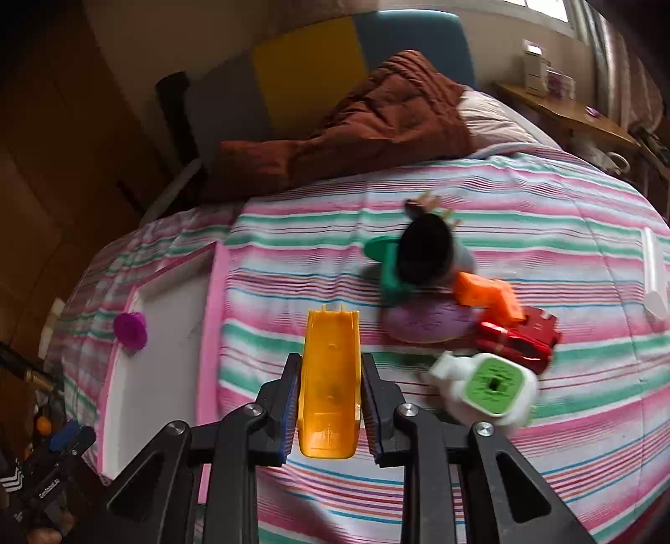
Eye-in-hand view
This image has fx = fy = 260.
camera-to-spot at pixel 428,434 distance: 6.5 cm
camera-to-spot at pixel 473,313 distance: 18.2 cm
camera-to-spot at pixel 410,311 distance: 19.4 cm
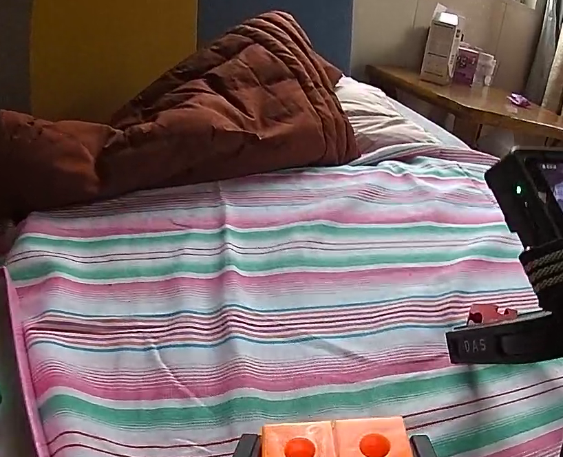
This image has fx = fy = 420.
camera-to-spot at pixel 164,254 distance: 33.9 cm
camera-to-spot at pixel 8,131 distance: 35.6 cm
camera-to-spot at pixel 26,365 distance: 20.9 cm
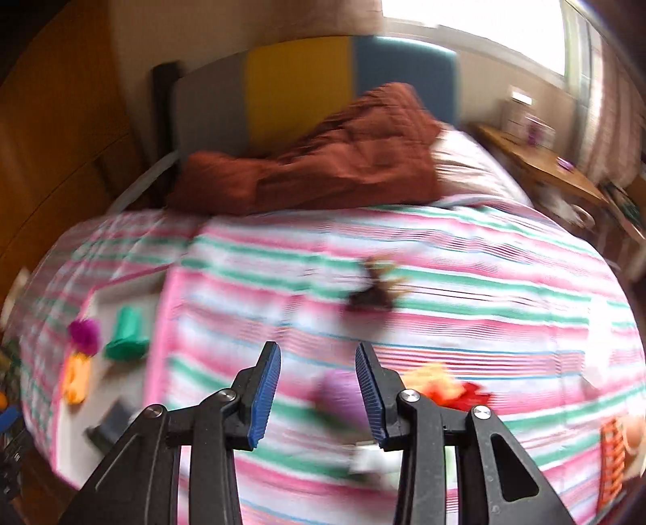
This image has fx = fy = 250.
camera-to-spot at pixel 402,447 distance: 6.6 cm
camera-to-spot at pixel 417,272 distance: 29.0 cm
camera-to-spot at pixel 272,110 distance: 71.1 cm
